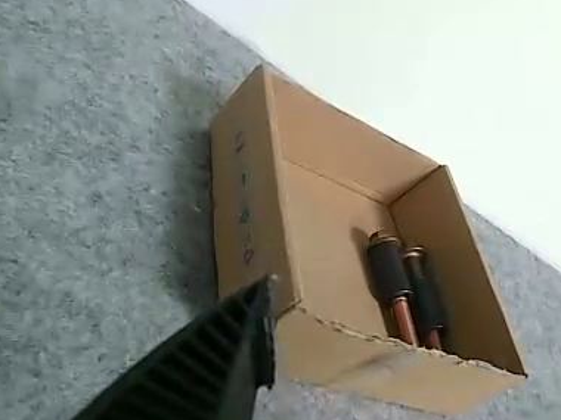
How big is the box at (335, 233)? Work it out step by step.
True span ≈ 18.4 cm
Opposite edges: (270, 68), (402, 404)
Span in pixels = sqrt((402 - 270)^2 + (404 - 68)^2) = 361 px
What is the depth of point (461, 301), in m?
0.374
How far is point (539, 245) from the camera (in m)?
0.561
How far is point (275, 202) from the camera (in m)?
0.284
